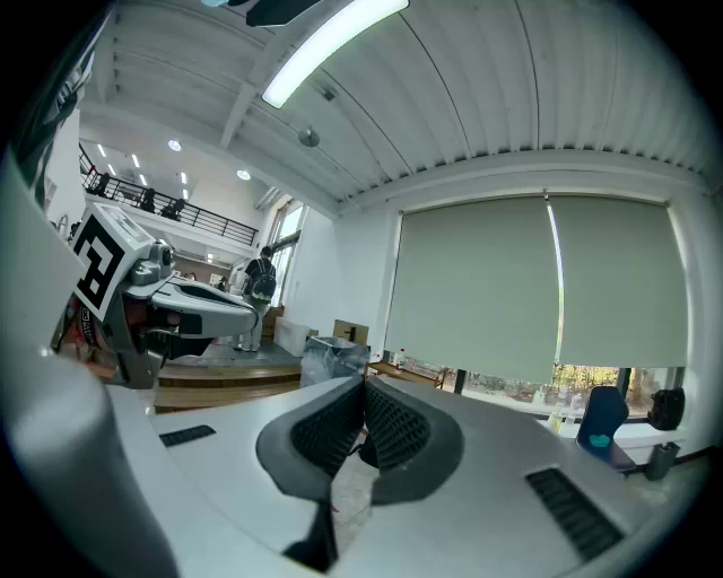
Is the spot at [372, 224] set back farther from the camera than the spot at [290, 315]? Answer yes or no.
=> no
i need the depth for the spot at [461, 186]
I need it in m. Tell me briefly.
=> Approximately 1.78 m.
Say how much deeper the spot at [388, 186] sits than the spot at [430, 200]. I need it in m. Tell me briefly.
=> About 0.31 m.
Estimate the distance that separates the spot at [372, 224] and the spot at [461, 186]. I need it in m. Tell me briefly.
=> Looks like 1.36 m.
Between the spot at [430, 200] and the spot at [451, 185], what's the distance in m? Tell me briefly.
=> About 0.33 m.
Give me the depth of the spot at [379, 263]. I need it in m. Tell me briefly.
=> 2.29 m or so.
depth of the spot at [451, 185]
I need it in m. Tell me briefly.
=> Its depth is about 1.86 m.
